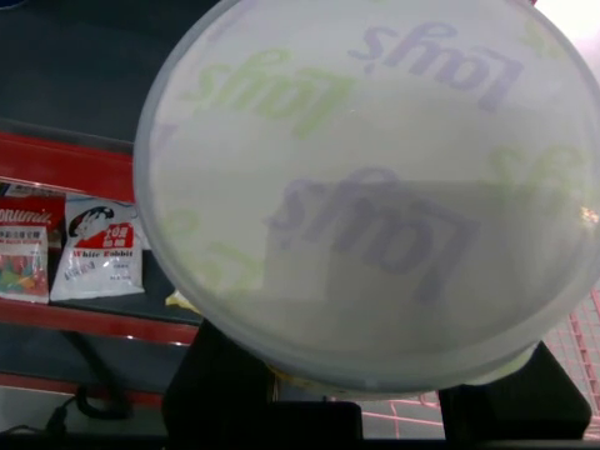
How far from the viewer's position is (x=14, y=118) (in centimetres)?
31.2

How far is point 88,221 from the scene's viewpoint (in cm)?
68.6

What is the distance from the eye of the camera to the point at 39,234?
0.670 metres

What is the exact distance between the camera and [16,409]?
1.041m

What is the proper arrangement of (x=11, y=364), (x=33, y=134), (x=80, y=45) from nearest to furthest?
(x=33, y=134) < (x=80, y=45) < (x=11, y=364)

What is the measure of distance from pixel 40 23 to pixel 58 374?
89.2 centimetres

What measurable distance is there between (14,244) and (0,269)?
0.043m

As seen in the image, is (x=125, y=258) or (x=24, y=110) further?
(x=125, y=258)

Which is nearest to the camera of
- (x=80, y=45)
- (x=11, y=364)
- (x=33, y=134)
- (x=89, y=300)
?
(x=33, y=134)

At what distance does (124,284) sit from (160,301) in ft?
0.209

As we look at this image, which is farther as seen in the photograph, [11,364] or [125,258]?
[11,364]

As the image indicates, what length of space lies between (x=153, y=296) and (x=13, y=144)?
418 mm

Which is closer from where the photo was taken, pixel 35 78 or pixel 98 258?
pixel 35 78

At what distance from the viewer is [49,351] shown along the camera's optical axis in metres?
1.013

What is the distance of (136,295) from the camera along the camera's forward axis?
678mm

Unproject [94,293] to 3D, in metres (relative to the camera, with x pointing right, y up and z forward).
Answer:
(-0.327, -0.110, 0.665)

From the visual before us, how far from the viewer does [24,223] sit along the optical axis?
2.211ft

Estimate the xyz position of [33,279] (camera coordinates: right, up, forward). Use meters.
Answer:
(-0.422, -0.087, 0.662)

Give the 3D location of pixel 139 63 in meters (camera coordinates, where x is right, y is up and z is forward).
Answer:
(-0.141, 0.142, 0.365)

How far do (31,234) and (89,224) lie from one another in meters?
0.085

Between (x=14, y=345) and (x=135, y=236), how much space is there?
59.5cm

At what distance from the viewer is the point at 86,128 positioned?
1.035 feet

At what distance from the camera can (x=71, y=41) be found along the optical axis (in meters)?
0.368
